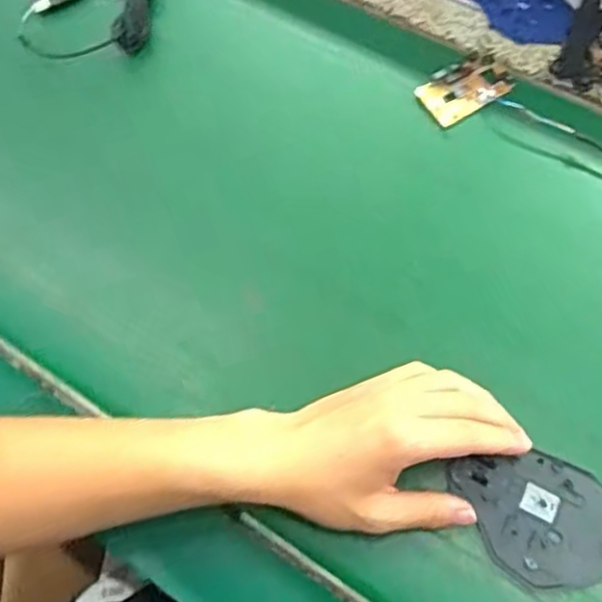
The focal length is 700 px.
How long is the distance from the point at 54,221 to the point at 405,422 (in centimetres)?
48.4

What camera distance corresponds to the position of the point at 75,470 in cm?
43.3

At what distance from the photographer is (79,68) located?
69.7 centimetres

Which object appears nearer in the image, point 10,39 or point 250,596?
point 250,596

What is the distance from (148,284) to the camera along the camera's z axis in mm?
725

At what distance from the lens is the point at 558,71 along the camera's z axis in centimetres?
56.1

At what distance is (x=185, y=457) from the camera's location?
0.436 meters

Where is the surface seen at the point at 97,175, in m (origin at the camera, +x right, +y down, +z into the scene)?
(-0.205, -0.131, 0.730)

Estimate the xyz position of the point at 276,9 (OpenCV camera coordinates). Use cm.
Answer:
(-2.4, -28.4, 64.9)

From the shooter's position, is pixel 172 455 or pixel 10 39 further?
pixel 10 39

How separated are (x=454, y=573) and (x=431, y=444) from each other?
0.286ft

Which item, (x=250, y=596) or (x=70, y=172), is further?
(x=70, y=172)

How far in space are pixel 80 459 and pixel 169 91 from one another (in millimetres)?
385

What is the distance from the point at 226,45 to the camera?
2.163ft

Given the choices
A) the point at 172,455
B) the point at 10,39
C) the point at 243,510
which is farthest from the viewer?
the point at 10,39

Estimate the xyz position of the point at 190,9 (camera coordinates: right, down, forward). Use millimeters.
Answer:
(-109, -287, 664)

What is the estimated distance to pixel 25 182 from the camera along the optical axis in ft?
2.472

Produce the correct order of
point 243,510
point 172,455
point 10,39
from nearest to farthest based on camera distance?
point 172,455 < point 243,510 < point 10,39

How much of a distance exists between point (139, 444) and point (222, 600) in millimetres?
106

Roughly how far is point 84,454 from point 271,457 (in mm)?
106

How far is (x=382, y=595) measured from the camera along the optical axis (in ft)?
1.482

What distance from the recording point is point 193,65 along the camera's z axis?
26.42 inches

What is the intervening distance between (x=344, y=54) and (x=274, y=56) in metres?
0.072
